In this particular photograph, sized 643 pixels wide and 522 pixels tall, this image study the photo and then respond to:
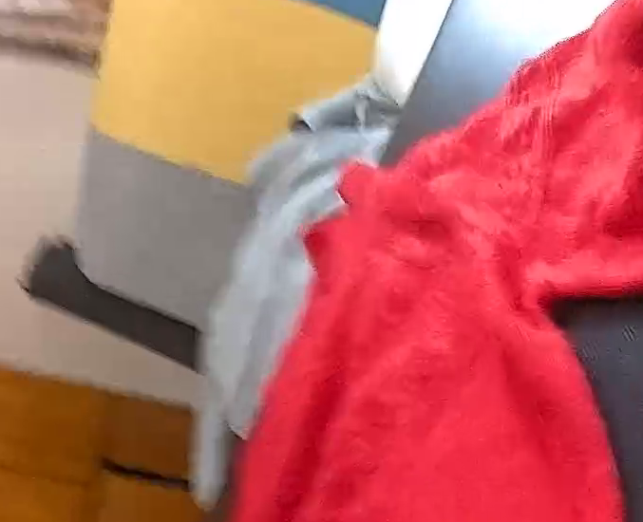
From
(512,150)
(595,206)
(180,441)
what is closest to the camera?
(595,206)

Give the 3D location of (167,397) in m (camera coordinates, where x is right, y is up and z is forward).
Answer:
(-0.493, -0.437, 1.799)

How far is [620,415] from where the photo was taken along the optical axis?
0.638ft

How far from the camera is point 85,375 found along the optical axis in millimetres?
1715

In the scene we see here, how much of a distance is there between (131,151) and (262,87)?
29.6 centimetres

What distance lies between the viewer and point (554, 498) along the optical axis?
0.666 feet

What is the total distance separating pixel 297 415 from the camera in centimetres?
41.1

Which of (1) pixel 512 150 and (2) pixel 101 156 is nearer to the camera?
(1) pixel 512 150

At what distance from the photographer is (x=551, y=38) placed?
11.81 inches

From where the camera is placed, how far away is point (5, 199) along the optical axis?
1359 mm

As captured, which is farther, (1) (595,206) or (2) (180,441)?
(2) (180,441)

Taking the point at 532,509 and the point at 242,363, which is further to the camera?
the point at 242,363

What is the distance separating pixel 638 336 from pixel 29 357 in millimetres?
1793

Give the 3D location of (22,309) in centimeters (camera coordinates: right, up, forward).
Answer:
(-86.1, -11.7, 154.6)

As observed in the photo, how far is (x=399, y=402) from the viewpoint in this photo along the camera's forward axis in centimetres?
32.5

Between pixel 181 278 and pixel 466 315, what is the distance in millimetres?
1024

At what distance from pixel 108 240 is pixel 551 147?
1.110 m

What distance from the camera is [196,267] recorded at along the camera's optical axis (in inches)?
48.48

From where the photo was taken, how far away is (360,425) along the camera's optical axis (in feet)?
1.131

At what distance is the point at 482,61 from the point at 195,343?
1157mm

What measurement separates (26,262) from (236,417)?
860 millimetres

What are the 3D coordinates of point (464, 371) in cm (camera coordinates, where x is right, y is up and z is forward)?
(7.4, -5.1, 28.9)

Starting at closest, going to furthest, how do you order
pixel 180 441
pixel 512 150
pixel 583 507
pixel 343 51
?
pixel 583 507 < pixel 512 150 < pixel 343 51 < pixel 180 441
